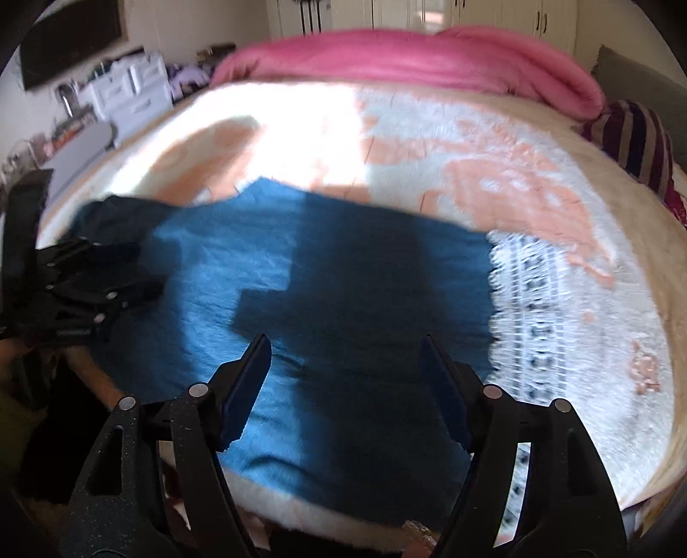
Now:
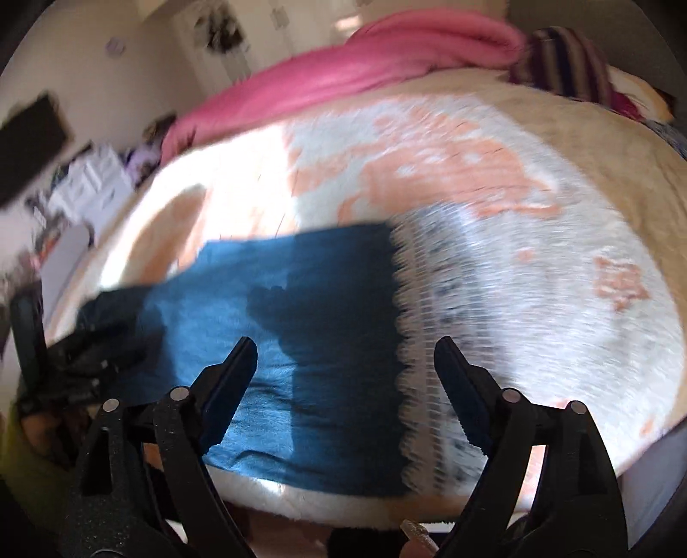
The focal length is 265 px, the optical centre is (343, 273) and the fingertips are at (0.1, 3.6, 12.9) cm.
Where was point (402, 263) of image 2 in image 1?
[498, 286]
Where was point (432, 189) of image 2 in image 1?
[517, 215]
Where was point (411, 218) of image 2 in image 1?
[510, 242]
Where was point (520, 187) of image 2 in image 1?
[589, 247]
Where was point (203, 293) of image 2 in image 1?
[242, 237]
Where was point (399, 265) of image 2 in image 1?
[494, 286]
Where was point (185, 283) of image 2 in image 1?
[220, 217]
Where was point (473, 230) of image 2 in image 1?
[564, 278]
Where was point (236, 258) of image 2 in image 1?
[292, 207]
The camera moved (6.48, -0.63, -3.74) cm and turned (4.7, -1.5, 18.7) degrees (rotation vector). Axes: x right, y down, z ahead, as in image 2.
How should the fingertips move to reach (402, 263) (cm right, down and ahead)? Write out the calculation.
Match in image 1: (498, 286)
Lens distortion: too large to triangulate
Depth ~ 20.4 cm
Right of the camera = (x - centre x) * depth / focal length = (402 - 343) * 20.4 / 265 = 4.5 cm
Down from the camera = (y - centre y) * depth / focal length = (263 - 273) * 20.4 / 265 = -0.8 cm
From the fingertips = (right, down, depth) - fingertips = (4.5, -0.8, 20.4) - (0.1, 3.6, 12.9) = (4.4, -4.4, 7.5) cm
Would closing now pinch that exact spot? no
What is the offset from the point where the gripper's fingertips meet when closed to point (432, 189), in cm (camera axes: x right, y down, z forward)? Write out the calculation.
Match in image 1: (517, 215)
Lens distortion: too large to triangulate
Depth ~ 27.0 cm
Right of the camera ~ 9.8 cm
Down from the camera ~ -9.2 cm
From the fingertips = (right, down, depth) - fingertips = (9.8, -9.2, 27.0) - (0.1, 3.6, 12.9) = (9.7, -12.8, 14.1) cm
Would closing now pinch that exact spot? no
